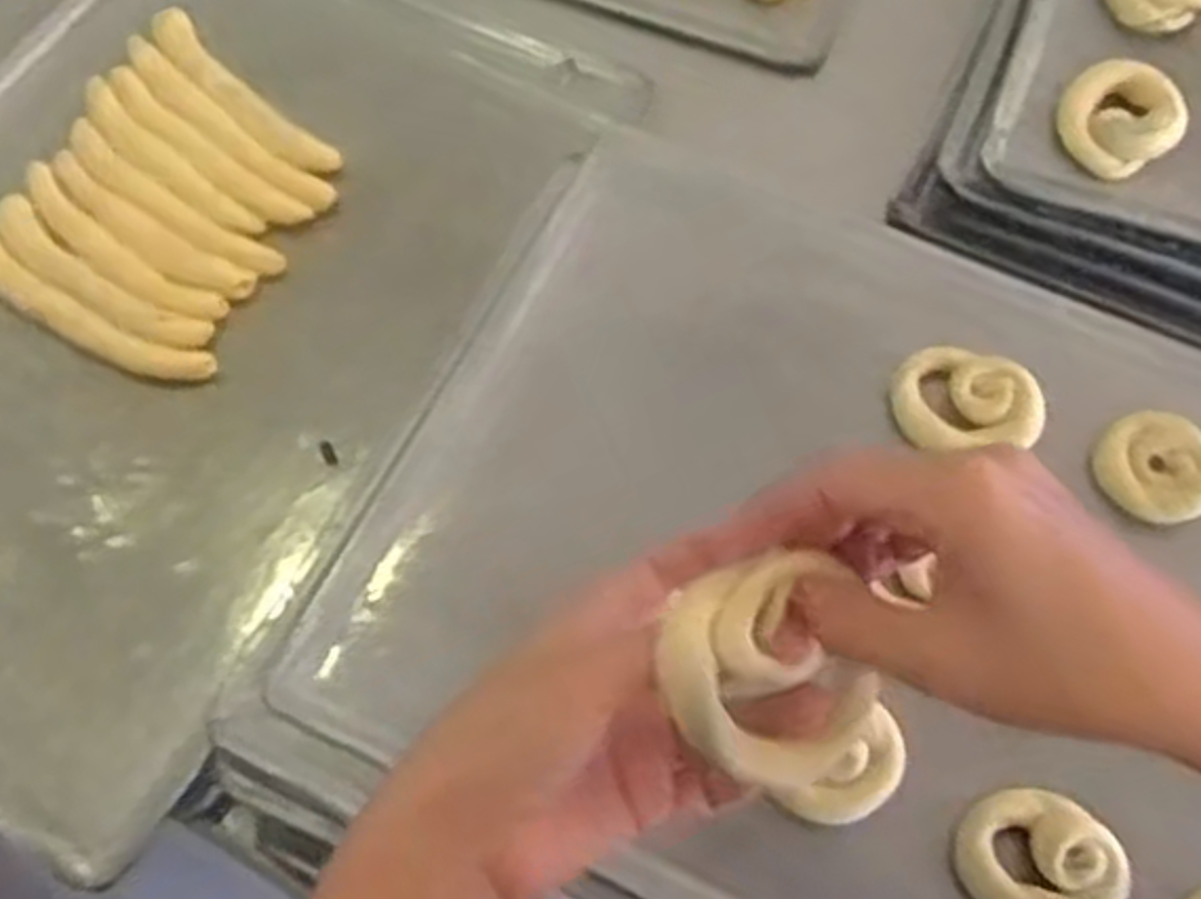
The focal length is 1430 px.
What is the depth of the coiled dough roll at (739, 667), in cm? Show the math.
Opposite edges: (772, 551), (772, 791)
Physical span ≈ 7.2 cm
Apparent span = 791 − 551 = 240 px
Depth = focal length × physical span / apparent span = 1430 × 7.2 / 240 = 42.9 cm
